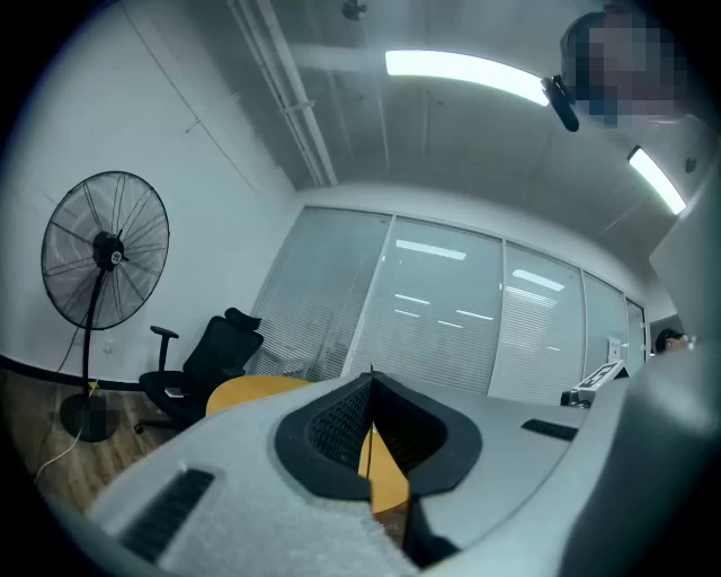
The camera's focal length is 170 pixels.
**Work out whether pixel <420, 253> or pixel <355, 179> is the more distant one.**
pixel <355, 179>

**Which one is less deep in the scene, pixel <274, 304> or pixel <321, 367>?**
pixel <321, 367>

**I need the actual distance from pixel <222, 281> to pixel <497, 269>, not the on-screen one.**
7.9 feet

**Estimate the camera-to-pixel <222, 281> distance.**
4.2 feet

